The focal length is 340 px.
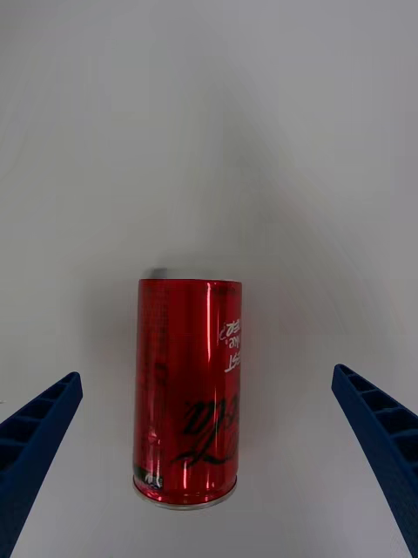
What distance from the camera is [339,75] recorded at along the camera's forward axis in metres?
0.193

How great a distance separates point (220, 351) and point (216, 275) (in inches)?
2.23

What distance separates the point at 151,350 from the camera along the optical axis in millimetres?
154

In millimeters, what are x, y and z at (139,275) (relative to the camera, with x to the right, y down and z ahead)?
(-40, -3, 207)

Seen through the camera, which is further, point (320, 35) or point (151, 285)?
point (320, 35)

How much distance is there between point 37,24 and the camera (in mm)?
232

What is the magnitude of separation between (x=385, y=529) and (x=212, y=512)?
9.0cm

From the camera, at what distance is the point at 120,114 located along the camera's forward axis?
0.216m

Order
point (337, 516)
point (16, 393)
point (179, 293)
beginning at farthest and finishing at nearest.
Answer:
point (16, 393) > point (337, 516) > point (179, 293)

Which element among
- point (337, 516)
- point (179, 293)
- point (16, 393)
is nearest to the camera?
point (179, 293)

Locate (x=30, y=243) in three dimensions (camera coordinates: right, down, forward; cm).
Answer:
(-11.4, -2.5, 22.2)

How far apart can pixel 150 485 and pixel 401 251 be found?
0.555ft

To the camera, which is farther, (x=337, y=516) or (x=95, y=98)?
(x=95, y=98)

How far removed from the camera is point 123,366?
20.5 cm

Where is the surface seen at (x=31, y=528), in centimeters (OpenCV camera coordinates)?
(-10.7, 15.2, 20.9)

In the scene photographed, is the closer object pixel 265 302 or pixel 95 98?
pixel 265 302

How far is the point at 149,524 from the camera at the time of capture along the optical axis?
19.6 centimetres

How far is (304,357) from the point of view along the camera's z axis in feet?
0.612

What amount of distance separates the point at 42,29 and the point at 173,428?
269 millimetres

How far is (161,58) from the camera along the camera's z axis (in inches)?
8.41

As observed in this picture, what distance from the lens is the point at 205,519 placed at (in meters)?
0.190

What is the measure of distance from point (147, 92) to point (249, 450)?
0.222 m

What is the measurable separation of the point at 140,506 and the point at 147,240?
157 mm
